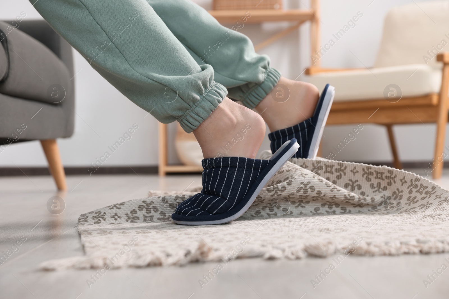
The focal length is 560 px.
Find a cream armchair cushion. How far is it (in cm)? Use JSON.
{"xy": [380, 81], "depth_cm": 201.5}
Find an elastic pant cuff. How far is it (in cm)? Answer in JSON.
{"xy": [203, 107], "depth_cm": 100.1}
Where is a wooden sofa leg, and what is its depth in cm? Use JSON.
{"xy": [55, 162], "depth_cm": 174.7}
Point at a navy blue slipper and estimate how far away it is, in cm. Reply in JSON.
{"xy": [231, 187], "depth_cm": 100.8}
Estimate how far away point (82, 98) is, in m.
2.794
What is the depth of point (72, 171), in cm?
275.4
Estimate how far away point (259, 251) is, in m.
0.834
